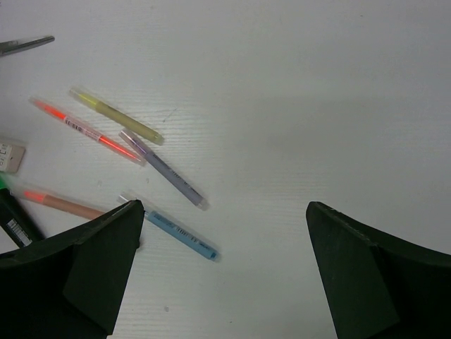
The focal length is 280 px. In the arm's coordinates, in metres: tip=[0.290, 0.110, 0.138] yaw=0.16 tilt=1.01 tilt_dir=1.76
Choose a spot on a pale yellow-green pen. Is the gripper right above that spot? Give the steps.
Pale yellow-green pen: pixel (87, 99)
Where the gripper would land: (231, 209)
Gap right in the picture ≈ -0.162 m
Gap up in the picture ≈ 0.121 m
Picture right, in the arm's axes = (cos(yaw), sin(yaw)) = (cos(0.16), sin(0.16)) = (0.987, 0.159)
Picture up, in the arm's axes = (-sin(yaw), cos(yaw)) = (-0.159, 0.987)
Move = gap right · picture right + gap up · picture up = -0.162 · (0.987, 0.159) + 0.121 · (-0.159, 0.987) = (-0.179, 0.094) m
New position = tip + move = (0.290, 0.110) + (-0.179, 0.094) = (0.111, 0.204) m
Length of the move = √((-0.179)² + 0.094²) = 0.202 m
Lined up (within 0.02 m)? 0.202 ≥ 0.02, so no
